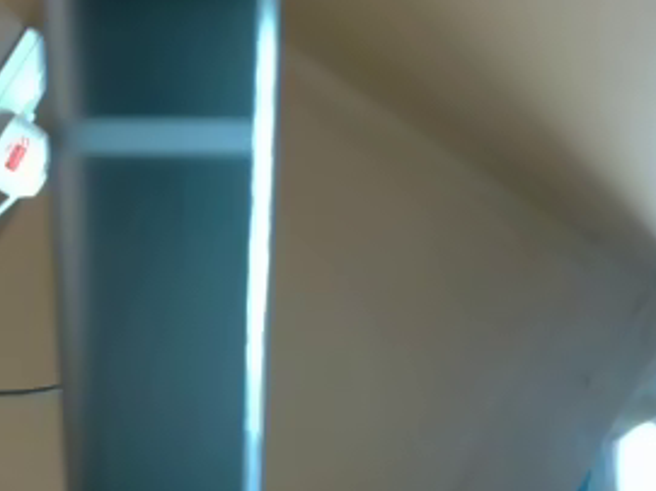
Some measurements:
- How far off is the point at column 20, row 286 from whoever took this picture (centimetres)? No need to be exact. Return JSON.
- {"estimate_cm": 85}
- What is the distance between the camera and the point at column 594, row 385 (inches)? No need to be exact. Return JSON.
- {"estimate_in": 41}
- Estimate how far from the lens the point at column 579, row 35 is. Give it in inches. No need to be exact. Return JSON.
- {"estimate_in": 24}
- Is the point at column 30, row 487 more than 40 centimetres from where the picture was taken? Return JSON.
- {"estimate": true}
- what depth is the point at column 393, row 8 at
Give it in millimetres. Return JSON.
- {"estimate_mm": 709}
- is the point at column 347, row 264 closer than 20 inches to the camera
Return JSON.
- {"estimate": false}
